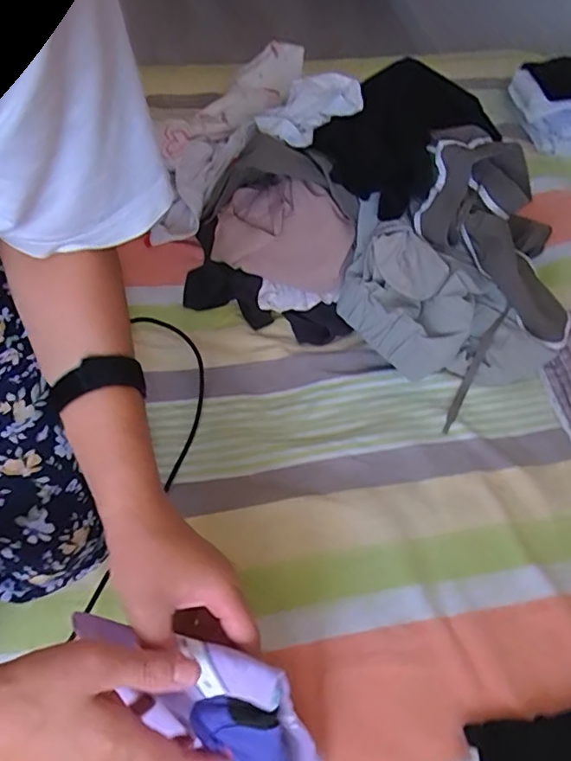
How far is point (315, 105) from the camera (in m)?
0.66
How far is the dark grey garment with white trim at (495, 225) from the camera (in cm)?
69.8
